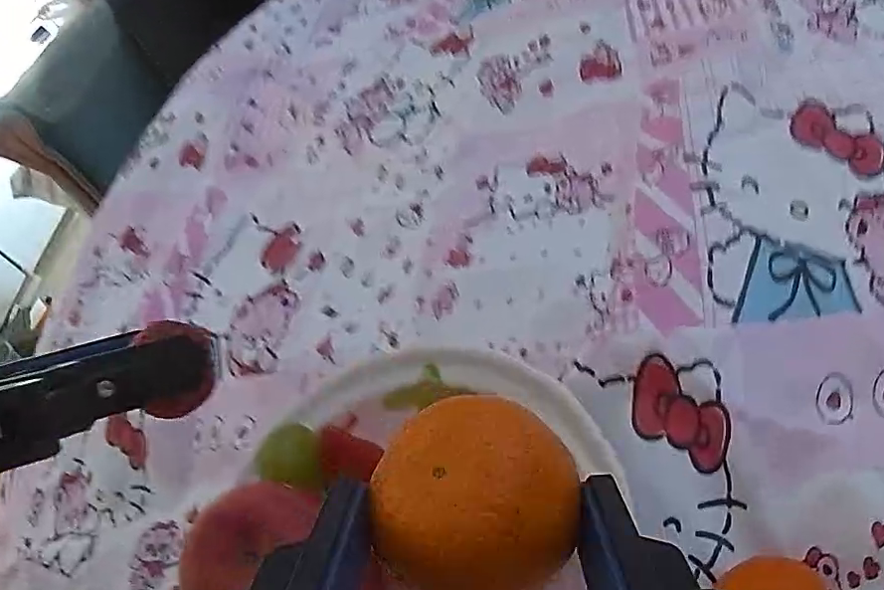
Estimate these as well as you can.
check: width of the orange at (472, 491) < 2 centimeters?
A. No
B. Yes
A

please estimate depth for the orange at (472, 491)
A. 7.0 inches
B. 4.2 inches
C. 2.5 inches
B

